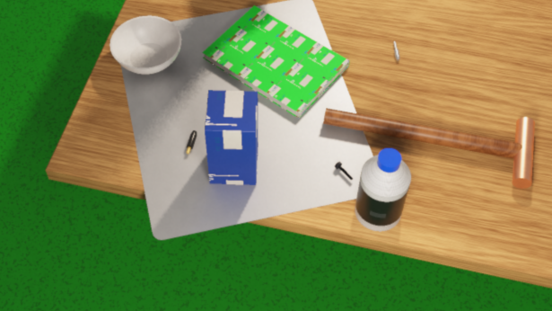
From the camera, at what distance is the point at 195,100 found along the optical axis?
129.0 centimetres

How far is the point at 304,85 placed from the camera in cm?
129.1

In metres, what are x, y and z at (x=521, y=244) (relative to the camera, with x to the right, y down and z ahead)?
(0.338, 0.123, 1.157)

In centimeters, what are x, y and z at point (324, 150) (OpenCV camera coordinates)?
(7.2, -0.7, 124.0)

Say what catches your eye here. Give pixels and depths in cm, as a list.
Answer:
- hammer (450, 138): 122.6 cm
- bowl (145, 44): 134.8 cm
- bottle (382, 191): 108.5 cm
- book (276, 60): 131.9 cm

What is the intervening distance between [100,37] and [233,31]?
1.222 meters

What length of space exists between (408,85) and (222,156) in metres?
0.348

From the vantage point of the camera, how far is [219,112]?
3.644 feet

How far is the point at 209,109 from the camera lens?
1.114m

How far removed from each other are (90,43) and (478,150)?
153.7 cm

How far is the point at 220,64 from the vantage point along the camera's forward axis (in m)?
1.318

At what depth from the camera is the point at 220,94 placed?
1.128 metres

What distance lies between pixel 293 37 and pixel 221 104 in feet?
0.918

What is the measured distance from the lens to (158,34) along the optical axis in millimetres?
1347

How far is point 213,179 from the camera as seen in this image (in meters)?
1.194
